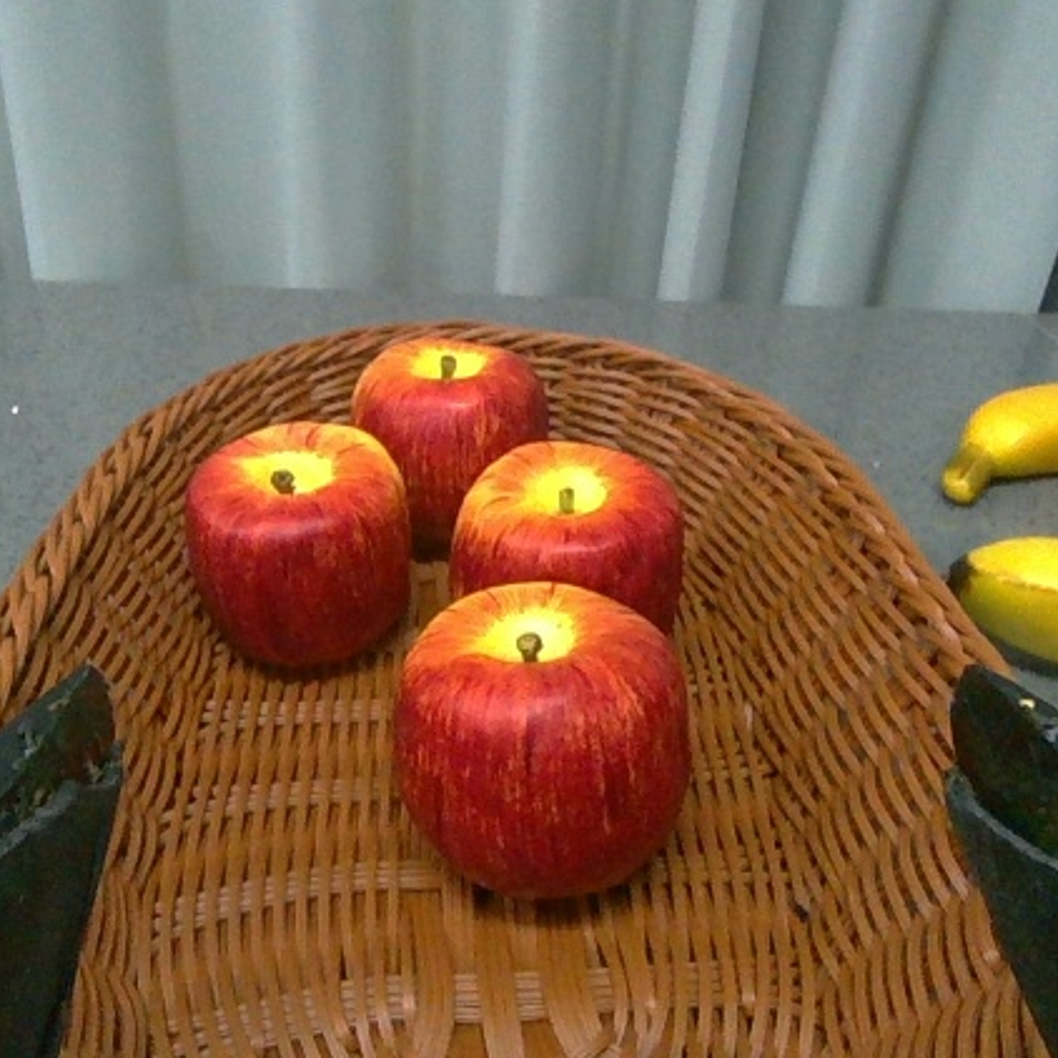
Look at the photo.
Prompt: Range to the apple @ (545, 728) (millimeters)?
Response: 212

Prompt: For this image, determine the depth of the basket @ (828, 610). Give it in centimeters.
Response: 28.4

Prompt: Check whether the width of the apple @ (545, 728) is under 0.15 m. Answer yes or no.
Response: yes

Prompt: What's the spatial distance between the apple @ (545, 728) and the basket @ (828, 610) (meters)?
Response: 0.116

